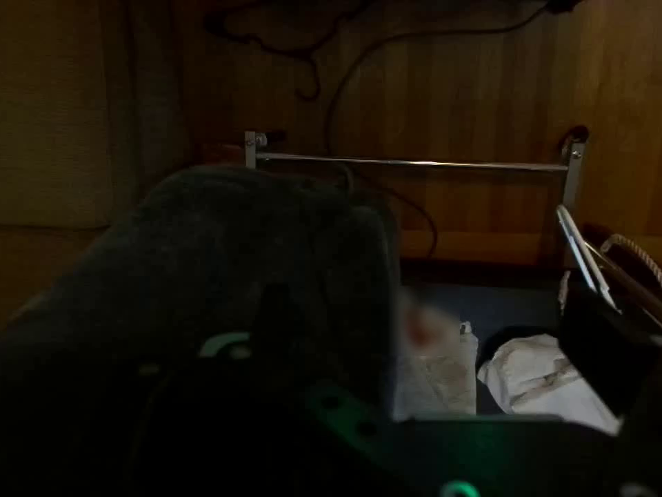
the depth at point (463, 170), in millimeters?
1234 mm
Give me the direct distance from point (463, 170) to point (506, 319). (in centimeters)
49.0 cm
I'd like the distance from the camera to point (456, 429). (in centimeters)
9.3 cm
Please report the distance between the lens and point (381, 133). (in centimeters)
121.7 cm
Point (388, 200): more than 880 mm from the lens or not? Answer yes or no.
Yes
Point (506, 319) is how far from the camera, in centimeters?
85.7 cm
